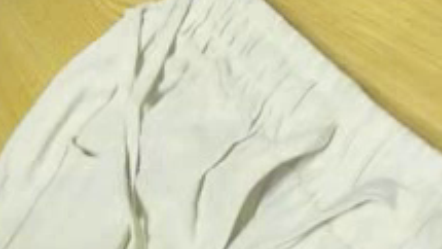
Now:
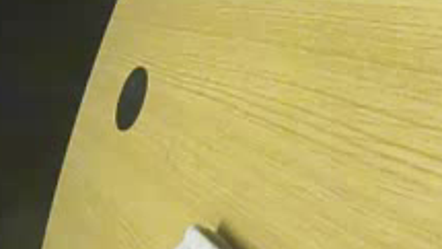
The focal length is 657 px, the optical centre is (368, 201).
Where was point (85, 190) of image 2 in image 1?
out of view
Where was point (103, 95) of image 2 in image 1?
out of view
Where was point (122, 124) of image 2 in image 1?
out of view
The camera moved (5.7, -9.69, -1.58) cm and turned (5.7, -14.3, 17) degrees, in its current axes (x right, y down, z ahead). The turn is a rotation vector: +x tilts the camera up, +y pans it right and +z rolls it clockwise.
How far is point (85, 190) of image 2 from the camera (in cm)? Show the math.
Same point in image 1: out of view, so can't triangulate
Depth ≈ 50.2 cm
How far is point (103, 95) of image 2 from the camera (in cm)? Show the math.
Same point in image 1: out of view, so can't triangulate
Depth ≈ 51.2 cm
